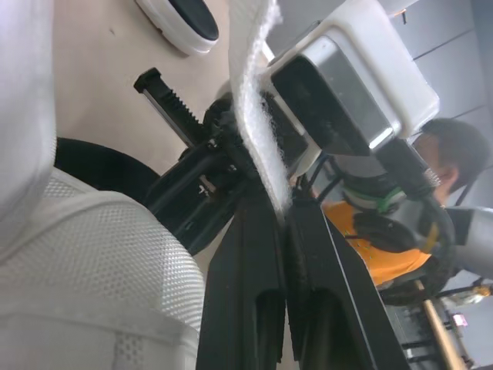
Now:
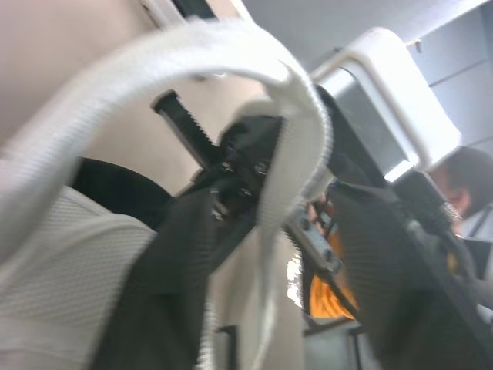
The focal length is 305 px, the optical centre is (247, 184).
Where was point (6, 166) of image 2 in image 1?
out of view
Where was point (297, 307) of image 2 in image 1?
hidden
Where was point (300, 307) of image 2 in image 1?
hidden
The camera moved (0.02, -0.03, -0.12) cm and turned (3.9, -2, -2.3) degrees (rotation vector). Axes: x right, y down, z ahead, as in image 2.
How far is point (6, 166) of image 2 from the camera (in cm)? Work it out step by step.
Match in image 1: out of view, so can't triangulate
Estimated depth ≈ 7.6 cm
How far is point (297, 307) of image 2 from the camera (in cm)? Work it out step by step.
Match in image 1: hidden, so can't triangulate
Estimated depth ≈ 27.4 cm
